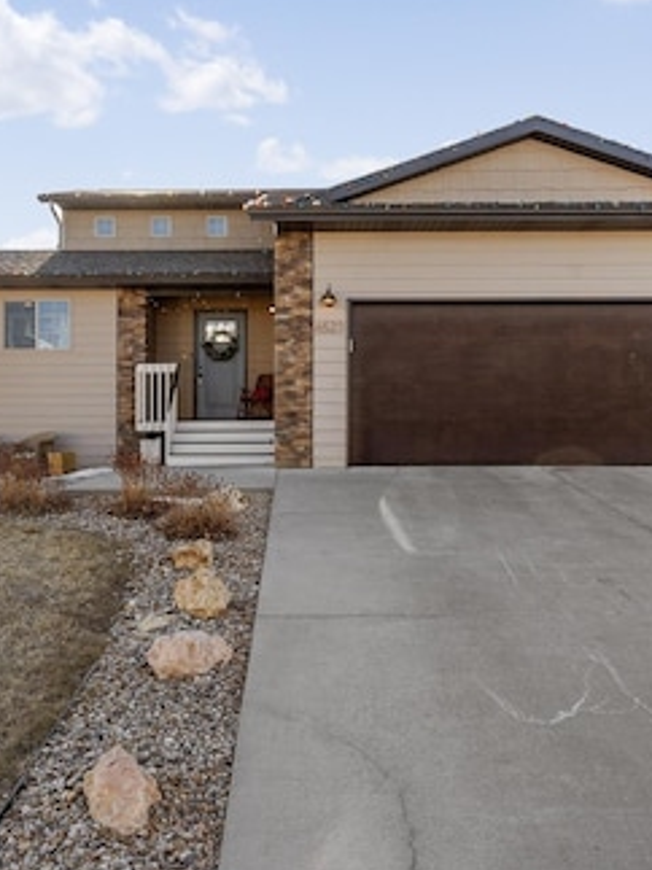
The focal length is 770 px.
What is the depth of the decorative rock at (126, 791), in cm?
290.4
